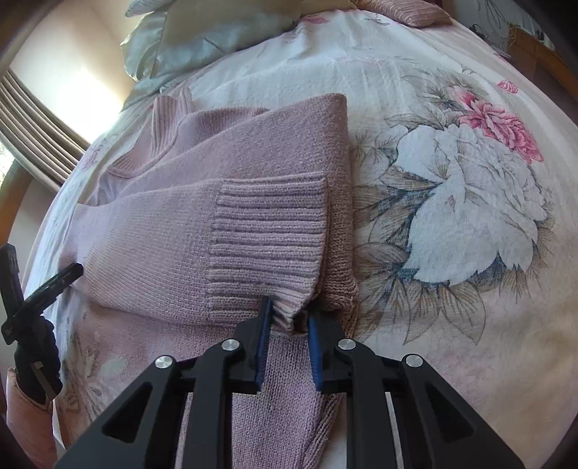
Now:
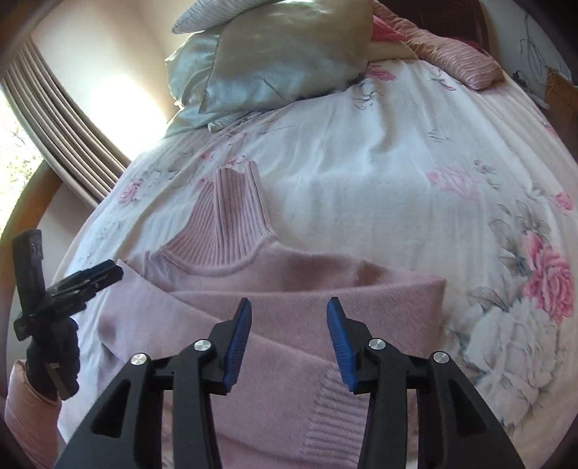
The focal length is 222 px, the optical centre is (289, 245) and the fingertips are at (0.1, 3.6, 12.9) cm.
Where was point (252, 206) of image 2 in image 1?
[180, 111]
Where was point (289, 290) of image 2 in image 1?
[197, 143]
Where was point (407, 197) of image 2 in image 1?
[311, 70]
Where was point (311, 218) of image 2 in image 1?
[226, 102]
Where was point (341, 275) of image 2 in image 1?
[241, 118]
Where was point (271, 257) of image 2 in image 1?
[185, 125]
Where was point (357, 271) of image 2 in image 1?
[254, 112]
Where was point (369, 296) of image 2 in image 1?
[262, 118]
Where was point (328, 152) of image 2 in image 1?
[251, 69]
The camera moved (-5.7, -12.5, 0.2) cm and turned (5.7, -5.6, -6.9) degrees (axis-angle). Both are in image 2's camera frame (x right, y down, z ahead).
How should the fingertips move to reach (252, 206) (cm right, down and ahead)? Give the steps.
In image 1: (180, 111)
Lens distortion: too large to triangulate
Depth ~ 25.8 cm
Right of the camera ~ -4.3 cm
Down from the camera ~ -4.7 cm
From the fingertips = (right, down, depth) - fingertips = (-4.3, -4.7, 25.8) - (0.1, 3.6, 12.9) = (-4.4, -8.3, 12.9) cm
Between the fingers? no
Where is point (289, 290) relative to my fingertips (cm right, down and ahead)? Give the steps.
In image 1: (197, 143)
Lens distortion: too large to triangulate
Depth ~ 19.7 cm
Right of the camera = (x - centre x) * depth / focal length = (289 - 289) * 19.7 / 222 = 0.0 cm
Down from the camera = (y - centre y) * depth / focal length = (290 - 245) * 19.7 / 222 = 4.0 cm
From the fingertips = (right, down, depth) - fingertips = (0.0, 4.0, 19.7) - (0.1, 3.6, 12.9) = (-0.1, 0.4, 6.8) cm
Between the fingers? no
